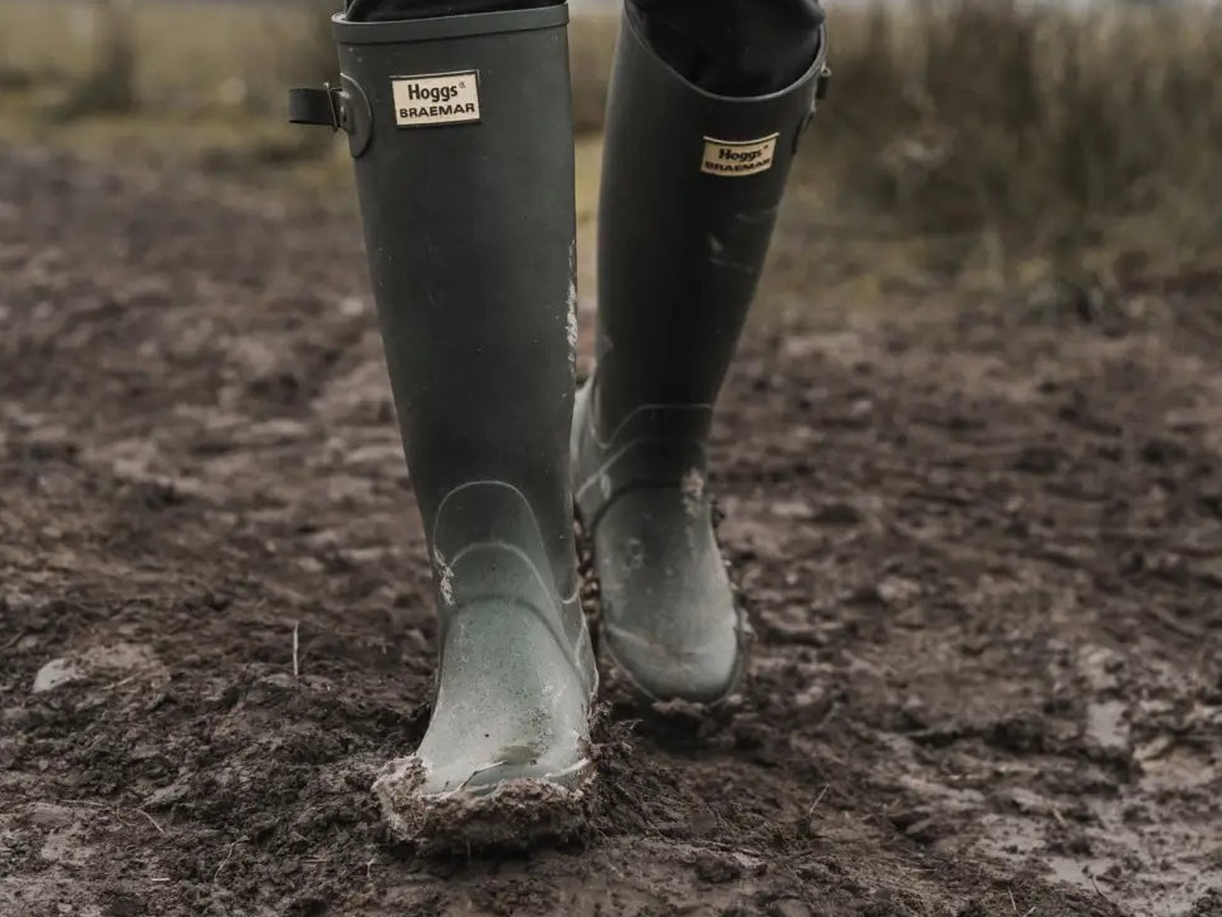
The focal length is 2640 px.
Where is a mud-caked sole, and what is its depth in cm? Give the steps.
Location: (485, 811)
Opposite edges: (385, 811), (591, 808)
Span in the image = √((591 - 385)² + (811 - 808)²) = 206 px
Actual span ≈ 10.4 cm
Distance from the camera = focal length · actual span / span in the image = 2640 · 10.4 / 206 = 133.3 cm
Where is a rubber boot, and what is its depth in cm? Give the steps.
Location: (482, 400)
Opposite edges: (454, 20), (516, 842)
Span in the image = √((516 - 454)² + (842 - 20)²) = 824 px
Actual span ≈ 44.1 cm
Distance from the camera = focal length · actual span / span in the image = 2640 · 44.1 / 824 = 141.3 cm
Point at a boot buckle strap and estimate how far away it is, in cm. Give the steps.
Location: (335, 110)
Opposite edges: (289, 91), (372, 126)
Span in the image = √((372 - 289)² + (126 - 91)²) = 90 px
Actual span ≈ 4.9 cm
Distance from the camera = focal length · actual span / span in the image = 2640 · 4.9 / 90 = 143.7 cm
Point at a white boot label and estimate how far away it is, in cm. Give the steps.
Location: (436, 100)
Opposite edges: (392, 102), (477, 98)
Span in the image = √((477 - 392)² + (102 - 98)²) = 85 px
Actual span ≈ 4.5 cm
Distance from the camera = focal length · actual span / span in the image = 2640 · 4.5 / 85 = 139.8 cm
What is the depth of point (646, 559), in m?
1.68
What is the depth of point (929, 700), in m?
1.75
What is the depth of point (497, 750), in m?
1.36
